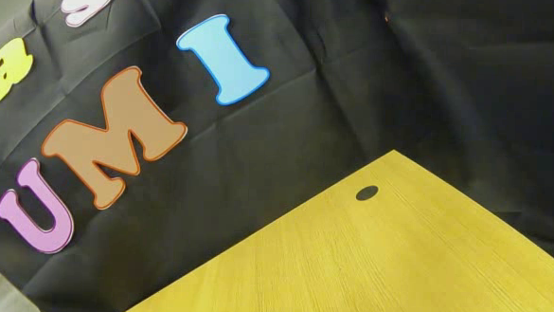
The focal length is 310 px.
1. How far off is the spot at (513, 163) from whoever took this picture? (Unit: centimetres)
70.0
2. How far away does the spot at (389, 284) sit from the point where this was shot? (Unit: centimetres)
41.0
3. Is the spot at (275, 253) nearer to the camera than the spot at (338, 91), or the other way round?
spot at (275, 253)
4. Depth to the spot at (258, 197), please. (Unit: centimetres)
87.1
5. Assess if the spot at (74, 278) is at a larger distance from the camera than the spot at (417, 232).
yes
6. Based on this photo, what's the distance between the spot at (338, 91) and the spot at (513, 163)? (Unit: centimetres)
54.7
